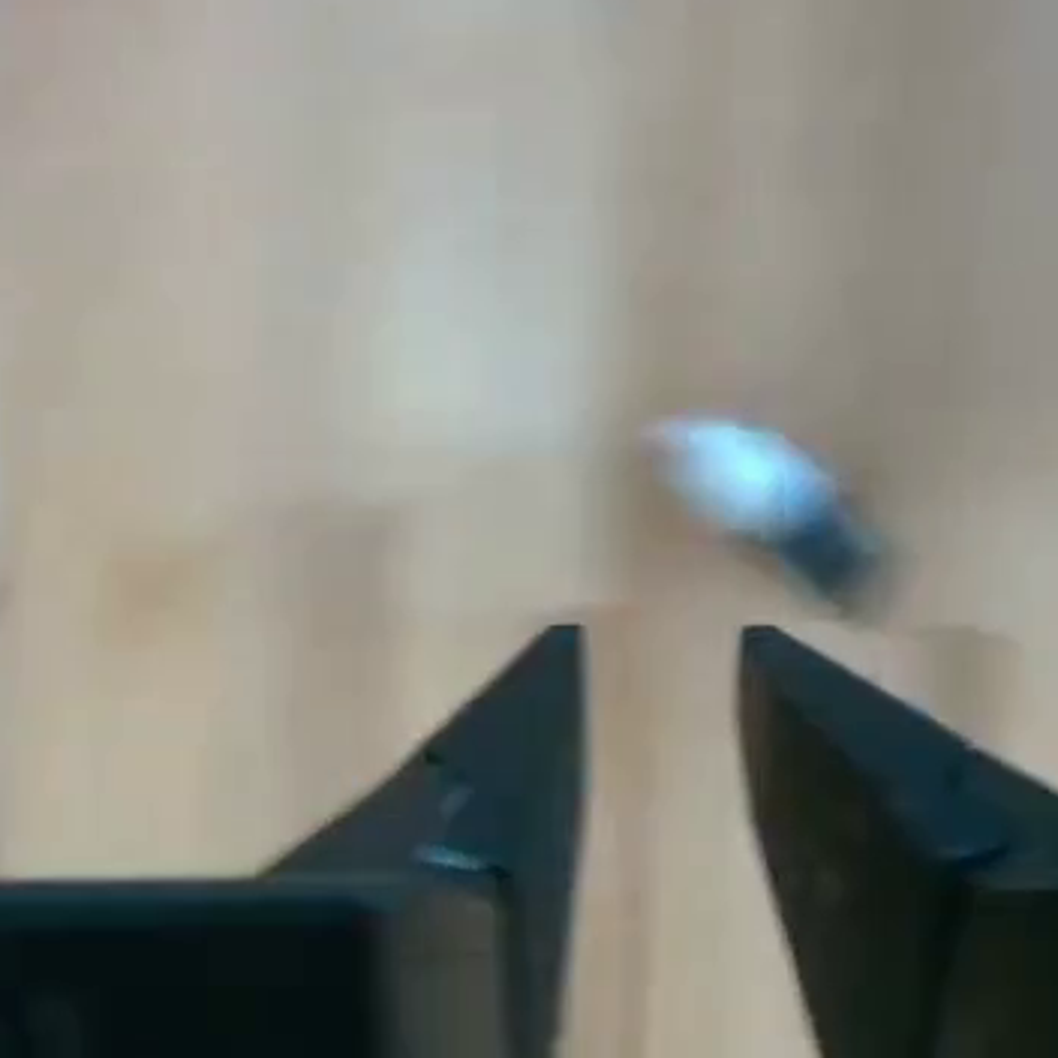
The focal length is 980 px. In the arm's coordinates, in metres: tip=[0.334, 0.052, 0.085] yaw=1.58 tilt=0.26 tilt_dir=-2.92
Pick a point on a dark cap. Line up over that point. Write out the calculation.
Dark cap: pixel (834, 554)
Going straight down, the gripper lands at: (666, 557)
Gap right in the picture ≈ 0.035 m
Gap up in the picture ≈ 0.001 m
Picture right, in the arm's axes = (cos(yaw), sin(yaw)) = (cos(1.58), sin(1.58)) = (-0.009, 1.000)
Picture up, in the arm's axes = (-sin(yaw), cos(yaw)) = (-1.000, -0.009)
Move = gap right × picture right + gap up × picture up = 0.035 × (-0.009, 1.000) + 0.001 × (-1.000, -0.009) = (-0.001, 0.035) m
Goal = tip + move = (0.334, 0.052) + (-0.001, 0.035) = (0.333, 0.087) m
Length of the move = √((-0.001)² + 0.035²) = 0.035 m
Already lined up (within 0.02 m)? 0.035 ≥ 0.02, so no
